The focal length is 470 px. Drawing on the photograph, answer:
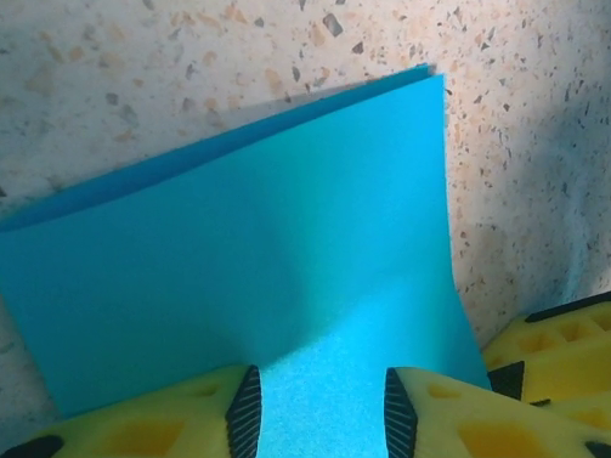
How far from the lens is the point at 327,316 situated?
0.339 feet

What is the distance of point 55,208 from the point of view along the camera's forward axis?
6.8 cm

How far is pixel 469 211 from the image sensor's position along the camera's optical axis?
0.13 meters

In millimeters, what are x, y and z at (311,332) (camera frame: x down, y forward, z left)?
(22, 102, -1)

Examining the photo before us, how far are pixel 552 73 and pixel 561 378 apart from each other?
0.295 feet

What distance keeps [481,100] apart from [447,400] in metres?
0.08

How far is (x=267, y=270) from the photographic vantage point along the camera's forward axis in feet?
0.30

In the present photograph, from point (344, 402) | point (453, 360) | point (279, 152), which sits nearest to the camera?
point (279, 152)

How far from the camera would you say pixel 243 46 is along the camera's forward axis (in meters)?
0.08

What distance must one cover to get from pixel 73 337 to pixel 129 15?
0.05 metres

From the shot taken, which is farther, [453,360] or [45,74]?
[453,360]

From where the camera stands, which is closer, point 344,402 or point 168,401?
point 168,401

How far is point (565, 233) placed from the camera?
16.8 cm

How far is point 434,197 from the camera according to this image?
0.385 feet

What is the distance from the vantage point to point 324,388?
0.11 meters

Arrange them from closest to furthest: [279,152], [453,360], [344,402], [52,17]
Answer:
[52,17]
[279,152]
[344,402]
[453,360]

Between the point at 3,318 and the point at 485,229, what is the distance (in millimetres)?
117

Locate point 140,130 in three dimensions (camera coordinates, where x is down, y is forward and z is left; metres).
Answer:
(-0.015, 0.073, 0.025)

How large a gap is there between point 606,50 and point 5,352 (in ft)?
0.62

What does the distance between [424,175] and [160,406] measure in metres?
0.08

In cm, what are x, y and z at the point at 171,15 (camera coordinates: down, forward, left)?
(-3.3, 7.2, 2.0)

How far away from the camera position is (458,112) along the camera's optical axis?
0.12m

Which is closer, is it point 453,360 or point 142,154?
point 142,154
